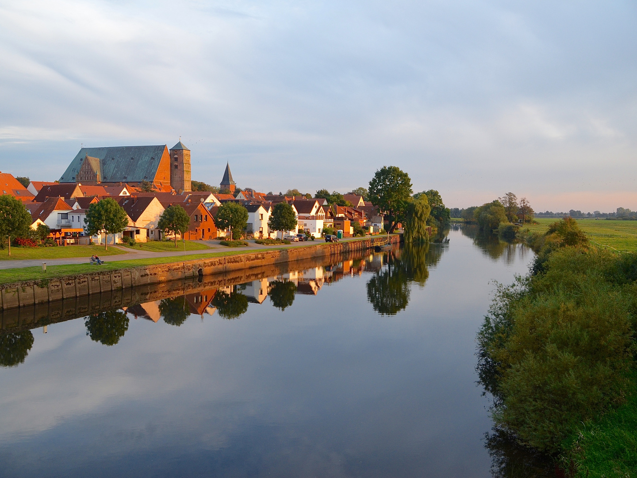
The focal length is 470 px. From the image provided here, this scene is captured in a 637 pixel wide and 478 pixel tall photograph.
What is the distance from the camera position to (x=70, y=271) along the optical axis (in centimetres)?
3062

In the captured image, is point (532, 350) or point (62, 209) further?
point (62, 209)

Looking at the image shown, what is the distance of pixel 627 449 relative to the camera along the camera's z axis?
9.21 metres

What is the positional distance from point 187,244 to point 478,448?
46.1m

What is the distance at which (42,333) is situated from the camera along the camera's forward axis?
23154 millimetres

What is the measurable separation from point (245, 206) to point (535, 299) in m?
56.6

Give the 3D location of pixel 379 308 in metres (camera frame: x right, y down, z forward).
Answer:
(4.05, 4.58, 30.78)

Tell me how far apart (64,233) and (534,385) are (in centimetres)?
4702

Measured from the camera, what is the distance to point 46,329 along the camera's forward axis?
23.8 m

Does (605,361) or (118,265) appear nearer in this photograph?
(605,361)

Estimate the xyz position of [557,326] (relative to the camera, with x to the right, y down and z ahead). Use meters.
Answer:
(6.20, 2.27, 12.07)

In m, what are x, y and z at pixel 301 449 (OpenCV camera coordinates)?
(-0.46, 5.58, 12.36)

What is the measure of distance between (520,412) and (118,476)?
32.1 feet

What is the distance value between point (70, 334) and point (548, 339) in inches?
845

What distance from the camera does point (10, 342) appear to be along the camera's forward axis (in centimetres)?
2139

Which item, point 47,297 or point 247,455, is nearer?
point 247,455

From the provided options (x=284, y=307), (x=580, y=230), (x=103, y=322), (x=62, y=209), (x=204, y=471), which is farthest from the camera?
(x=62, y=209)

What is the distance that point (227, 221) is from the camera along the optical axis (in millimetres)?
57112

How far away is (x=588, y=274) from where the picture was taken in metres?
17.6

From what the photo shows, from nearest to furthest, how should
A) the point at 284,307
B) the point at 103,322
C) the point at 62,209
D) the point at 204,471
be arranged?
the point at 204,471, the point at 103,322, the point at 284,307, the point at 62,209

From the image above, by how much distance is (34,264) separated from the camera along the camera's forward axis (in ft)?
107

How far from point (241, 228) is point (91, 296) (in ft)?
93.9

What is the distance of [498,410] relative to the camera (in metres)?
13.9
